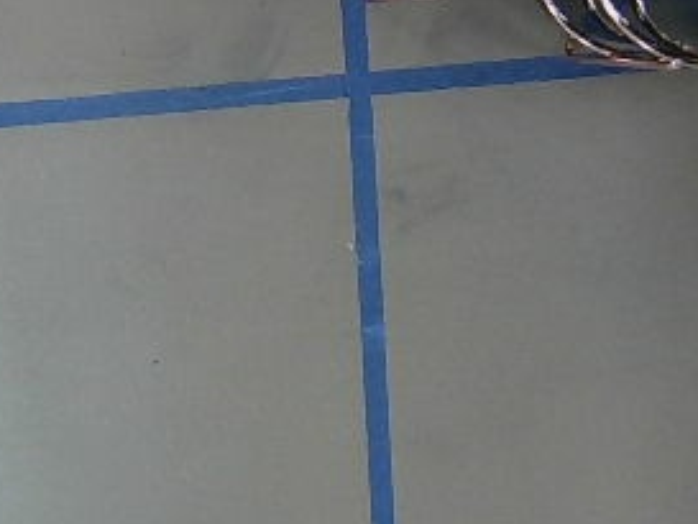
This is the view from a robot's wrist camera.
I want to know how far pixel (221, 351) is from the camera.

49.8 centimeters

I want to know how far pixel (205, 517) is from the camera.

51.1 centimeters

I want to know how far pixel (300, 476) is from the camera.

51.3 centimeters

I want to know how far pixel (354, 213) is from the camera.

49.5 centimeters

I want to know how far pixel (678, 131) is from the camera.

50.7 centimeters

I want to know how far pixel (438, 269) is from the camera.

50.4 centimeters

